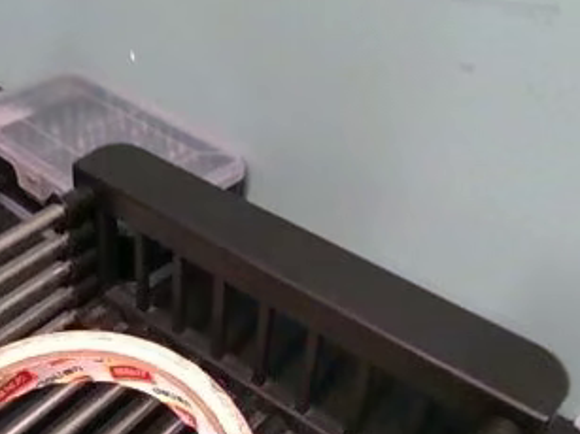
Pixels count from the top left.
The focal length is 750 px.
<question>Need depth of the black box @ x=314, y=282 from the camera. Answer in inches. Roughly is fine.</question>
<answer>11 in, roughly.</answer>
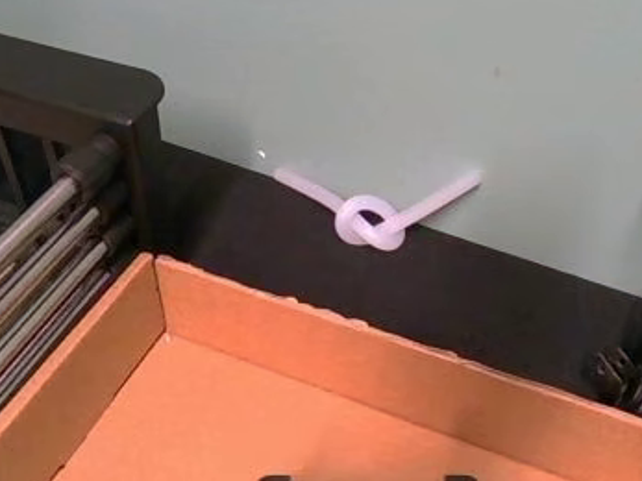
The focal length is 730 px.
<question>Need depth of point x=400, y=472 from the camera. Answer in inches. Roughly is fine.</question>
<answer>10 in, roughly.</answer>
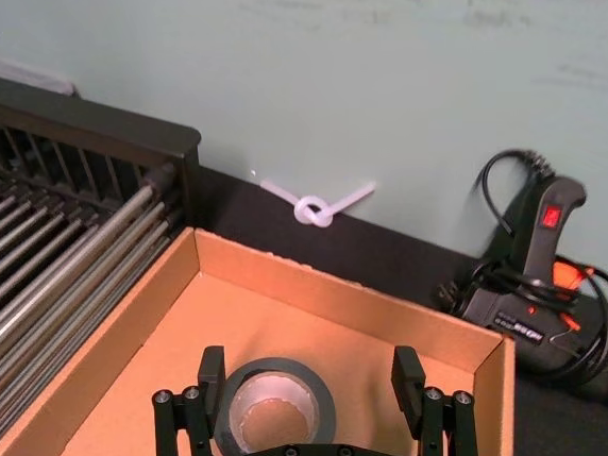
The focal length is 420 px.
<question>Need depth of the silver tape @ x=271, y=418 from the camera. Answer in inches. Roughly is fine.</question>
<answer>9 in, roughly.</answer>
